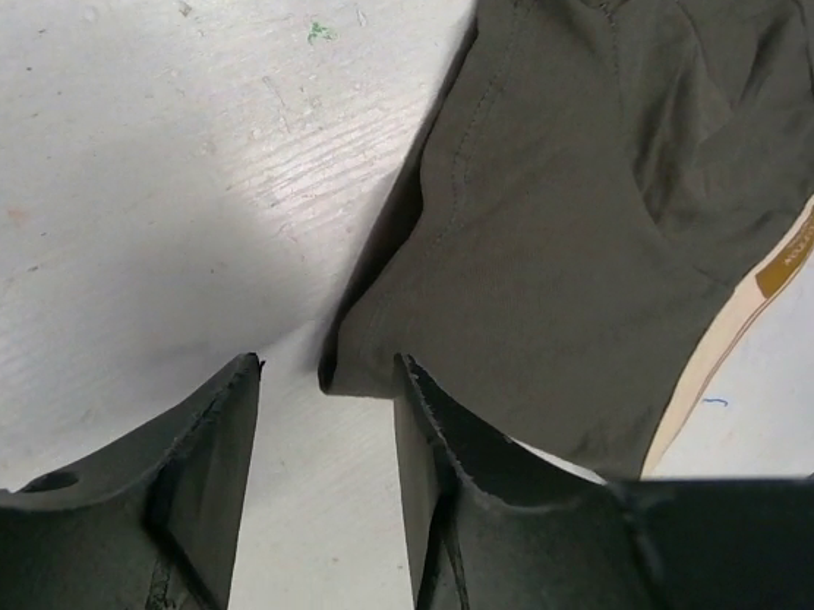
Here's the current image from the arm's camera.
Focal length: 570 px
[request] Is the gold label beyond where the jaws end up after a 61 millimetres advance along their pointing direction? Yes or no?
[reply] Yes
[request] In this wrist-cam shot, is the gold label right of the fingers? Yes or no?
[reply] Yes
